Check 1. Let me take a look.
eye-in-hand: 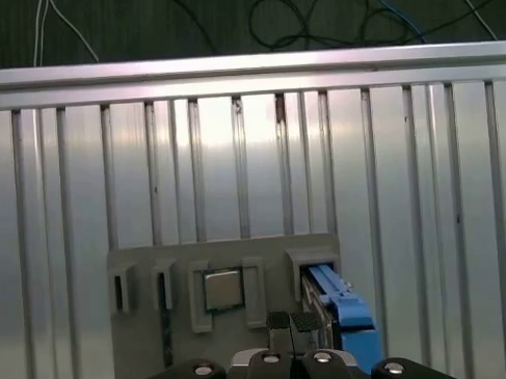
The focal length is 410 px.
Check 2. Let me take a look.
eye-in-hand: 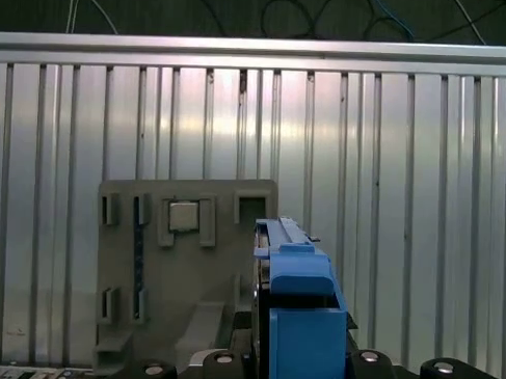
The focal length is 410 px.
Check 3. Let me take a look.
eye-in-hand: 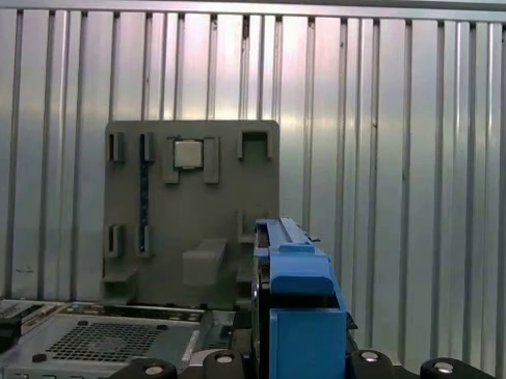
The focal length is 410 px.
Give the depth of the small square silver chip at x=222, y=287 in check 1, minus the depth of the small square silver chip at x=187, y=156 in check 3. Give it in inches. -5.0 in
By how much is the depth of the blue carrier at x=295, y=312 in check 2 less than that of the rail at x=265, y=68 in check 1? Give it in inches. 10.6 in
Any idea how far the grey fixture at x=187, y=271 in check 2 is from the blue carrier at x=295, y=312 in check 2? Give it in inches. 15.1 in
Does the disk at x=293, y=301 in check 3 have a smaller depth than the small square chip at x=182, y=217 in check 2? yes
